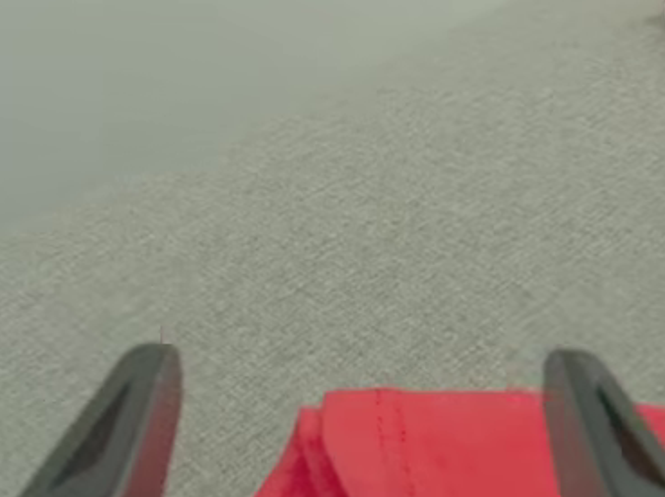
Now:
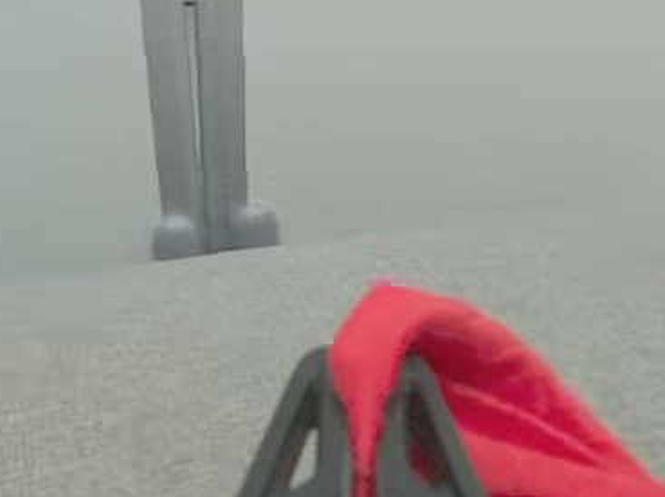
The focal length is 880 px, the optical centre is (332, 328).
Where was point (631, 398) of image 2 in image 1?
out of view
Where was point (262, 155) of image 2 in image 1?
out of view
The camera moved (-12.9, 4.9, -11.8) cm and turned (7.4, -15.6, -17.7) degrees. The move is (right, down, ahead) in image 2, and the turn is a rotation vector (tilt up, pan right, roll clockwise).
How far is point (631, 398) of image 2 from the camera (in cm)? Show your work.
Match in image 1: out of view, so can't triangulate
Estimated depth ≈ 31.5 cm
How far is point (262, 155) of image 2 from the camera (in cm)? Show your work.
Match in image 1: out of view, so can't triangulate
Estimated depth ≈ 73.2 cm
